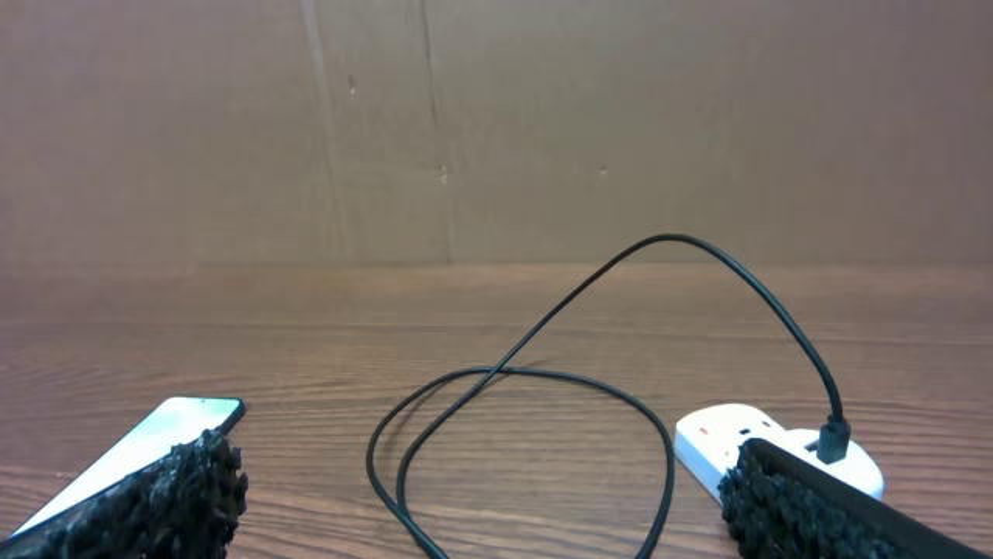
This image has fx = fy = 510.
The phone at <183, 416>: left or right of the hand? left
How far forward must the end effector still travel before its fingertips draw even with the phone at <183, 416>? about 24.5 cm
